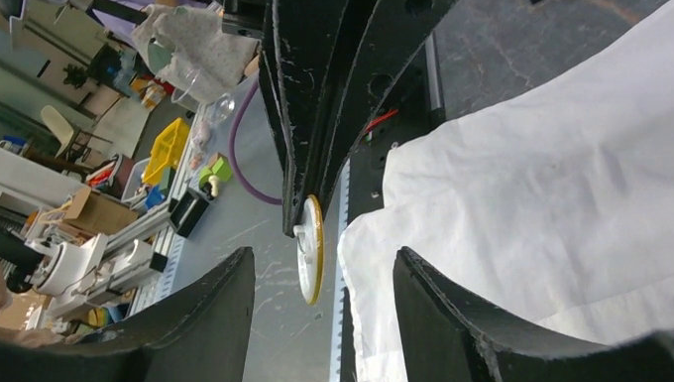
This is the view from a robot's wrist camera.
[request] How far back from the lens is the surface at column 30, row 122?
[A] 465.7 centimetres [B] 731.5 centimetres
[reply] A
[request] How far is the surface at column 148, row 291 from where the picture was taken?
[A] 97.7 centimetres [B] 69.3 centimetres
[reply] B
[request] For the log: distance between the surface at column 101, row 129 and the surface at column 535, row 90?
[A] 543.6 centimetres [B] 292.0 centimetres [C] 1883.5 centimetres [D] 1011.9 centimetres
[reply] A
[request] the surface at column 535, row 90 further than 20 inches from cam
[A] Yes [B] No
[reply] B
